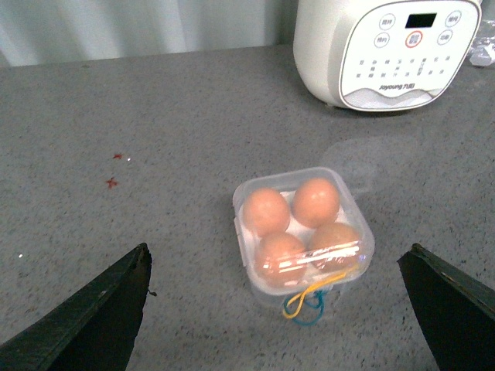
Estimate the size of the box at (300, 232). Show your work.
Real span ~ 9.9 cm
Edge pixels: (240, 250), (361, 214)
Apparent span = sqrt((361 - 240)**2 + (250 - 214)**2) = 126 px
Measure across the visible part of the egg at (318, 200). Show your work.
Real span ~ 4.2 cm
Edge pixels: (292, 210), (338, 194)
Apparent span = sqrt((338 - 292)**2 + (210 - 194)**2) = 49 px
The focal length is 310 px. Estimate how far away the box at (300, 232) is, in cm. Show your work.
Depth = focal length * real span / apparent span = 310 * 9.9 / 126 = 24.4 cm
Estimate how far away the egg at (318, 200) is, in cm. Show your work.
Depth = focal length * real span / apparent span = 310 * 4.2 / 49 = 26.6 cm
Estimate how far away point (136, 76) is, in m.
0.54
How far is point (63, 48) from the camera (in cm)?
57.0
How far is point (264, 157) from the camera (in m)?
0.38
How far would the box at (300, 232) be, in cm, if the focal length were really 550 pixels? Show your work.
Depth = focal length * real span / apparent span = 550 * 9.9 / 126 = 43.2 cm
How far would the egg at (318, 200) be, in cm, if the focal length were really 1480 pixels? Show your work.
Depth = focal length * real span / apparent span = 1480 * 4.2 / 49 = 126.9 cm
